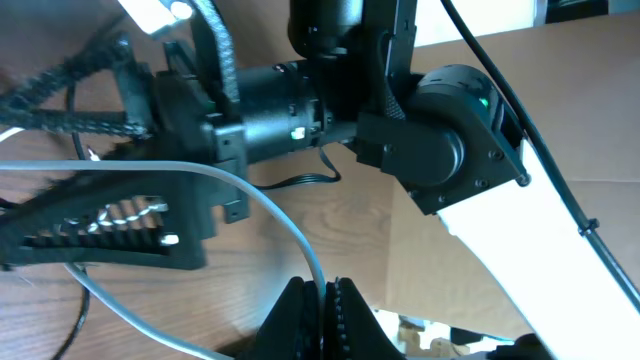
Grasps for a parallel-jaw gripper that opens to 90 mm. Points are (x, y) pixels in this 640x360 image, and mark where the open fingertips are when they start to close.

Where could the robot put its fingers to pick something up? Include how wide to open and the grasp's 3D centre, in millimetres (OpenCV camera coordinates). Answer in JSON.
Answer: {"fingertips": [[308, 192], [313, 162]], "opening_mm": 56, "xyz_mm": [-22, -6, 604]}

